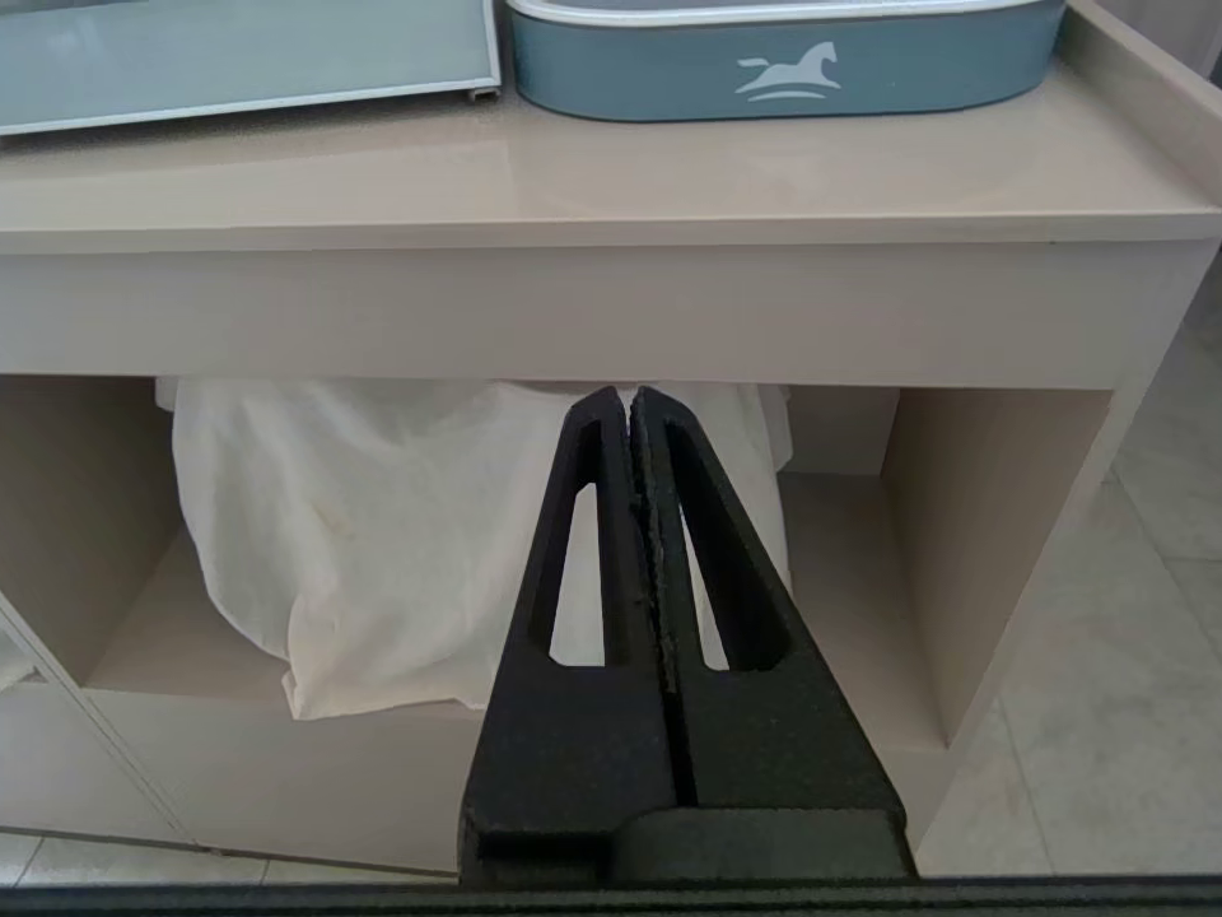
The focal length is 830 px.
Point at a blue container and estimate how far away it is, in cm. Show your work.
Pixel: (621, 59)
Edges: (516, 60), (1049, 60)
Span in pixels = 1049 - 516 = 533 px
Physical span ~ 30.9 cm
Distance from the camera = focal length * physical span / span in pixels = 830 * 30.9 / 533 = 48.1 cm
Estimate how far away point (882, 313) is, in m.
0.422
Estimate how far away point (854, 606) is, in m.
0.813
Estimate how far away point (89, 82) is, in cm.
49.9
